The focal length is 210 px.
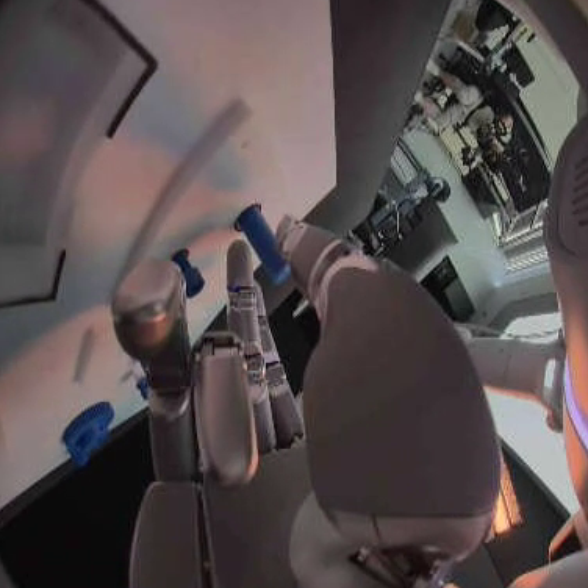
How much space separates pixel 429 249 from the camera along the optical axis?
1289 mm

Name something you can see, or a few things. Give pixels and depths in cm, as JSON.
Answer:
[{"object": "small blue peg", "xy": [261, 240], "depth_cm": 13.2}]

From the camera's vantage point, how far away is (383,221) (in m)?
1.338

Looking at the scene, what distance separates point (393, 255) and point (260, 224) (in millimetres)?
1462

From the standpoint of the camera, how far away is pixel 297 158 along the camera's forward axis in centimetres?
13.7

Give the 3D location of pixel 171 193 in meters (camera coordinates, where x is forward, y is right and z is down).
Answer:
(0.080, -0.053, -0.036)

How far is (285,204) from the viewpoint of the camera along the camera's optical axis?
0.173 m

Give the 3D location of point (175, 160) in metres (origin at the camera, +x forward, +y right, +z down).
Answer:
(0.071, -0.046, -0.043)

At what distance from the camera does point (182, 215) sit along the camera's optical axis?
0.094 m

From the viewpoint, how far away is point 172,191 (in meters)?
0.080

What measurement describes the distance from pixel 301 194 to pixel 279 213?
0.025m

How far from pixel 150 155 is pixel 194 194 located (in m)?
0.031

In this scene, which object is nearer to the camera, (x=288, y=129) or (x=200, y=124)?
(x=200, y=124)

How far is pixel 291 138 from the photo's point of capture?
116mm

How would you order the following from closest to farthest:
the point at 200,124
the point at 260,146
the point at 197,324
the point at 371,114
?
the point at 200,124 < the point at 260,146 < the point at 371,114 < the point at 197,324

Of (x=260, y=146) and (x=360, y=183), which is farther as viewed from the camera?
(x=360, y=183)

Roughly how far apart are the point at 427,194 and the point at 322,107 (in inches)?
63.03

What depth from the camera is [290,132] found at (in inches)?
4.36
